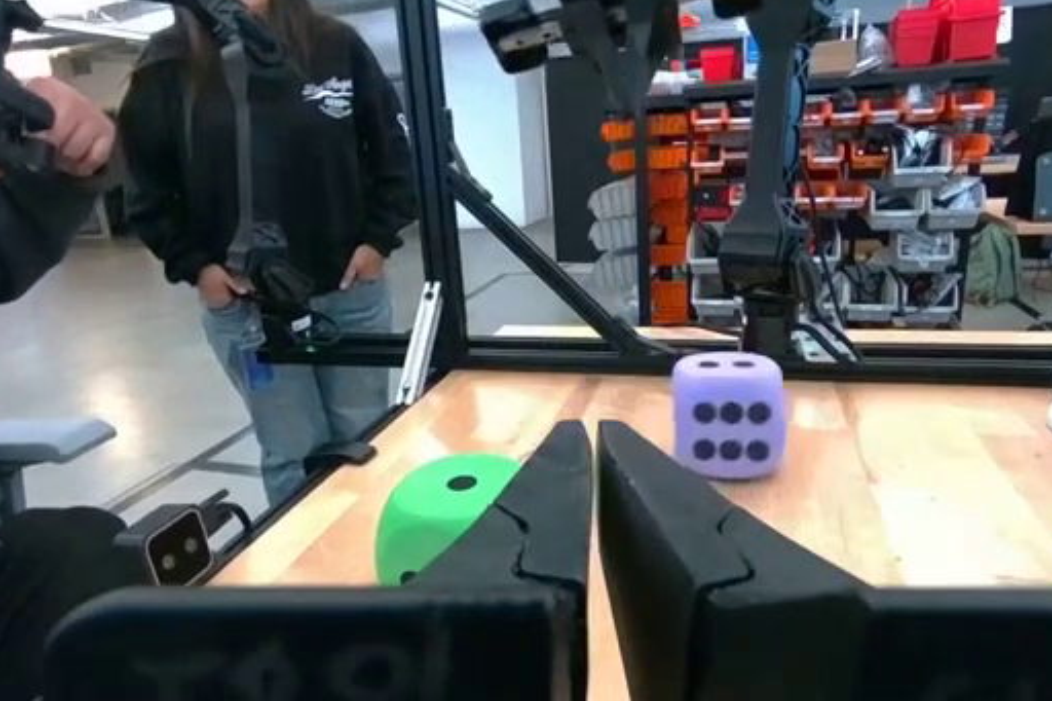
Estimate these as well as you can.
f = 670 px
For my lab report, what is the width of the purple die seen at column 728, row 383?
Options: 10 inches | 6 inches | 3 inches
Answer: 3 inches
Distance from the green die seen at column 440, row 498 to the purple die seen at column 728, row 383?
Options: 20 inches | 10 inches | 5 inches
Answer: 10 inches
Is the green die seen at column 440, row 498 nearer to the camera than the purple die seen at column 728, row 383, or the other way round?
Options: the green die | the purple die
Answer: the green die
